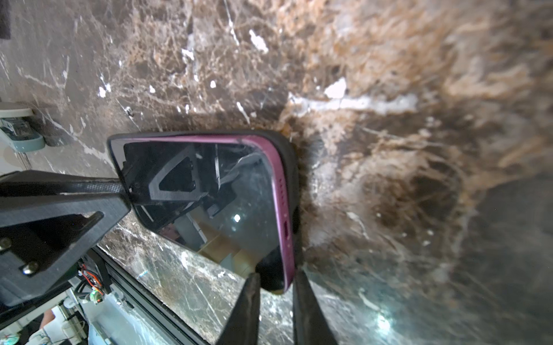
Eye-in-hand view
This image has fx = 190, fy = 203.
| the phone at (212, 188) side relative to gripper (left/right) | left |
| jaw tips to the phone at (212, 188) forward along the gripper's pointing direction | 1.9 centimeters |
